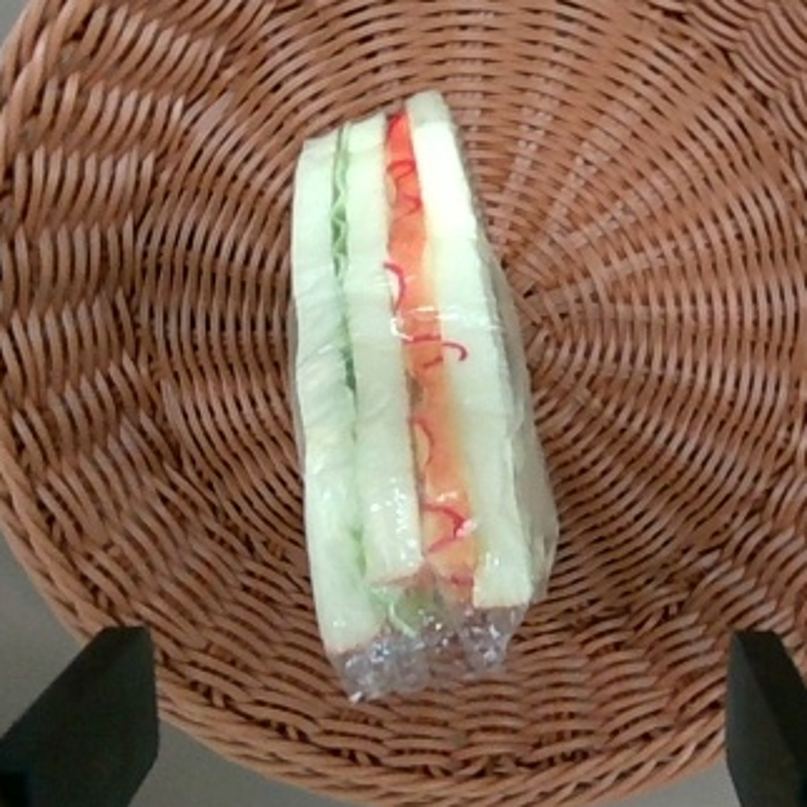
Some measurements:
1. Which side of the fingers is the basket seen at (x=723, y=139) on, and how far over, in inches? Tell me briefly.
Looks like 2.9 inches to the right.
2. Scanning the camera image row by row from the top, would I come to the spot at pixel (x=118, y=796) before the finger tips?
No.
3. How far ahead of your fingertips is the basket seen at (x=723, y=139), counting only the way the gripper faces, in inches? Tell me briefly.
The basket seen at (x=723, y=139): 5.8 inches.
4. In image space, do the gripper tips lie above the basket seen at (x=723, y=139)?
No.
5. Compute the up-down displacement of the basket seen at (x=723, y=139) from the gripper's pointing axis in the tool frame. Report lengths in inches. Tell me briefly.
You need 3.5 inches up.
